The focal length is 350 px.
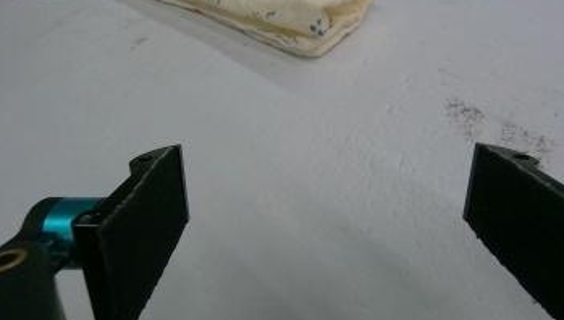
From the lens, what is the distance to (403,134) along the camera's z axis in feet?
0.56

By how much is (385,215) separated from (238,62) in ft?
0.45

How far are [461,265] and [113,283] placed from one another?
0.385ft

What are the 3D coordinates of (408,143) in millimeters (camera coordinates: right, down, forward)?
(60, -8, 167)

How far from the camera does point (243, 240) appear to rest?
5.89 inches

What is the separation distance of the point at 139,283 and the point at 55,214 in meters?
0.02

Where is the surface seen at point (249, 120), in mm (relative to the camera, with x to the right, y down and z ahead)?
(-17, -22, 191)

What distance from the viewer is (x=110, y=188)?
0.583 feet

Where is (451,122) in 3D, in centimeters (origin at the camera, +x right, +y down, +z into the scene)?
(8.3, -1.9, 17.0)

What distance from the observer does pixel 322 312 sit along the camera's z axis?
0.13 metres

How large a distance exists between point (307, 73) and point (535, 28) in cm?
13.8

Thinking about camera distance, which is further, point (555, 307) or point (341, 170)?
point (341, 170)

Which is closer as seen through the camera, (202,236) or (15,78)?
(202,236)

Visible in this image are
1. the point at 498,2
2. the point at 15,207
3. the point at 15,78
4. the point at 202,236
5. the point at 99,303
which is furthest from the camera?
the point at 15,78

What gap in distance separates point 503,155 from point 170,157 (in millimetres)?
85

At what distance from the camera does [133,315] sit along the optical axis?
72mm

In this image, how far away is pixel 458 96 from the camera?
179 mm

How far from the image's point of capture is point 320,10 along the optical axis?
0.617 feet

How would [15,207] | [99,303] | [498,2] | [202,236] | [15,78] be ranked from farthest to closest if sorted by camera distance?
[15,78], [498,2], [15,207], [202,236], [99,303]

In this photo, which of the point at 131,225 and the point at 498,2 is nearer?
the point at 131,225

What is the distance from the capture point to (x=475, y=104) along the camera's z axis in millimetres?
175

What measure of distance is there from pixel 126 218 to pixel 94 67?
21.5 cm

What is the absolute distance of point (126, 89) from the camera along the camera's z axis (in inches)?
8.86
